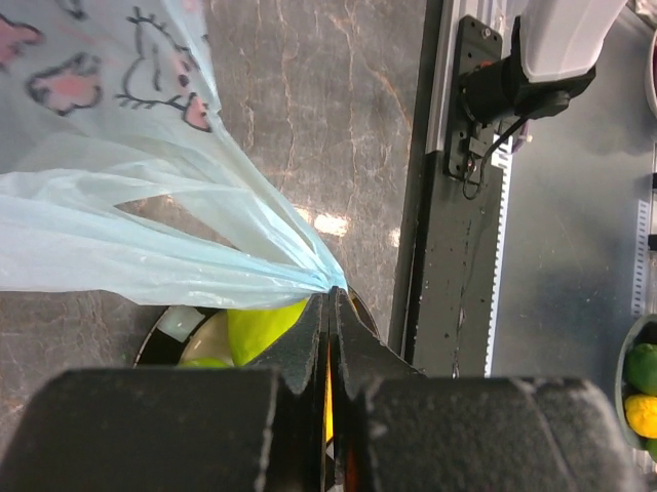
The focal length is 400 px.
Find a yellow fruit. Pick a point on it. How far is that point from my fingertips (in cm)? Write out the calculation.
Where the fingertips would meet: at (329, 297), depth: about 14.9 cm
Yellow fruit: at (640, 405), depth: about 60.2 cm
Ahead = object depth - fingertip depth = 60.2 - 14.9 = 45.3 cm
Right of the fingertips: about 46.4 cm
Down from the fingertips: about 22.1 cm
Straight-line distance = sqrt(ahead^2 + right^2 + down^2) = sqrt(45.3^2 + 46.4^2 + 22.1^2) = 68.5 cm
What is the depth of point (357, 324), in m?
0.109
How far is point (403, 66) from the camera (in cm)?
44.0
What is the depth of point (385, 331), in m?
0.421
